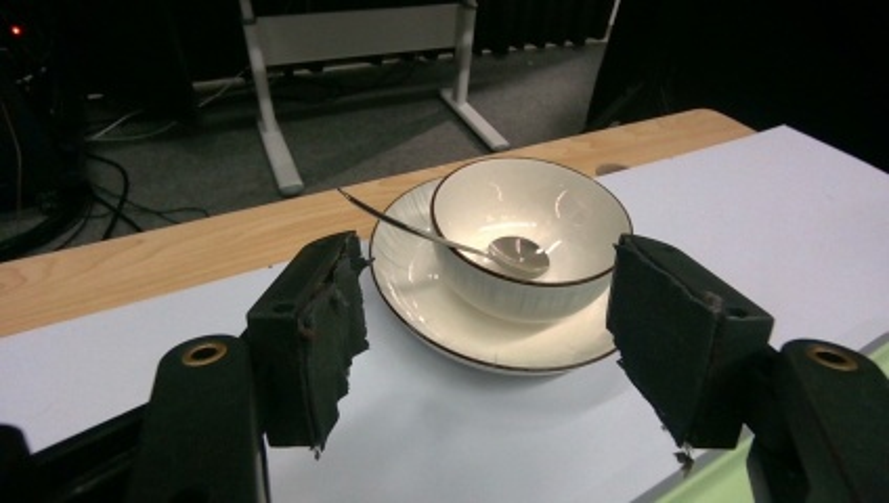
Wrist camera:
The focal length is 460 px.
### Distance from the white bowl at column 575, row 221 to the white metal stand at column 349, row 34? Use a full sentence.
The Euclidean distance from the white metal stand at column 349, row 34 to the white bowl at column 575, row 221 measures 149.3 centimetres.

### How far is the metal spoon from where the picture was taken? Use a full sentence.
The metal spoon lies at roughly 29.5 centimetres from the camera.

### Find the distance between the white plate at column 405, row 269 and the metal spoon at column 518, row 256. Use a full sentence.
In the real scene, the white plate at column 405, row 269 and the metal spoon at column 518, row 256 are separated by 7.5 centimetres, point to point.

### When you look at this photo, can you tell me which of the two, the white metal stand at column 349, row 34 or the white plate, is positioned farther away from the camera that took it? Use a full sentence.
Depth comparison of the white metal stand at column 349, row 34 and the white plate: the farther is the white metal stand.

